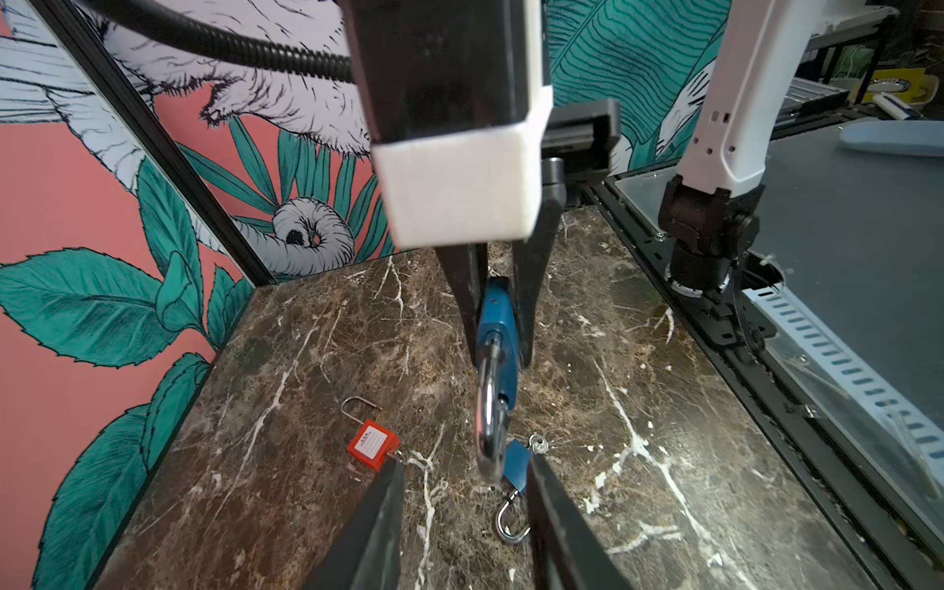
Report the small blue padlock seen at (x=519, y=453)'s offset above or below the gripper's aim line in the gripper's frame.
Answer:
20.8 cm down
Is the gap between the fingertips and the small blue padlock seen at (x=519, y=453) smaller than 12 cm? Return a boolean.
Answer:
false
